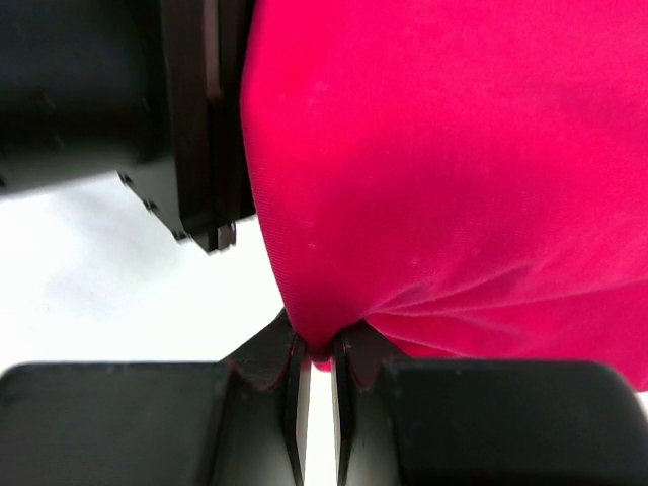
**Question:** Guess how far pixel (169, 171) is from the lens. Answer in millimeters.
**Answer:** The range from the camera to pixel (169, 171) is 105 mm.

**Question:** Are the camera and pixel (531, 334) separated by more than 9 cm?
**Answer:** Yes

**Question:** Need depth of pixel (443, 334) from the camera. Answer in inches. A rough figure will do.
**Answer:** The distance between the lens and pixel (443, 334) is 7 in.

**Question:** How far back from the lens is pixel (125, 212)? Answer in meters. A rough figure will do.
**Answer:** The camera sees pixel (125, 212) at a depth of 0.23 m.

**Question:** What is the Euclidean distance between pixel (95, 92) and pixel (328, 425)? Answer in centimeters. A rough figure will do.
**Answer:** The 3D distance between pixel (95, 92) and pixel (328, 425) comes to 22 cm.

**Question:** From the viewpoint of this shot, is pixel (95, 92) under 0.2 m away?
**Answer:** Yes

